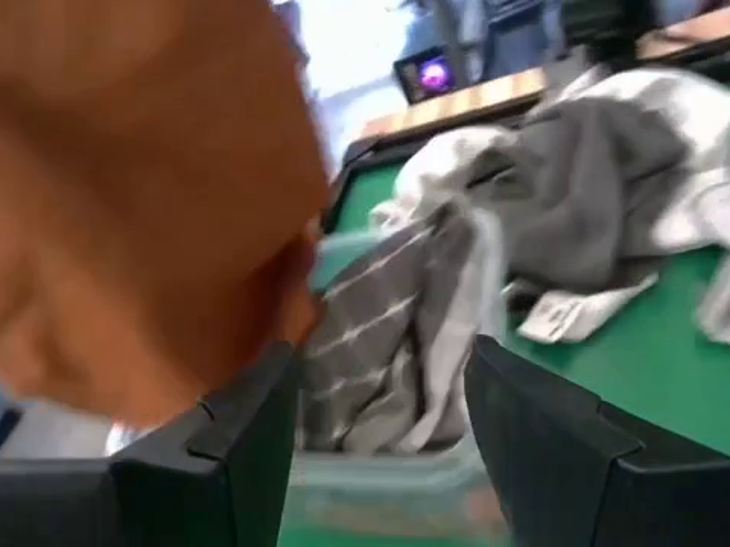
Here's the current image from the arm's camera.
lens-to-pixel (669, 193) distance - 43 centimeters
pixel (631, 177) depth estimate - 43 centimeters
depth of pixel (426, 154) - 60 centimeters
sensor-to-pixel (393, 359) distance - 30 centimeters
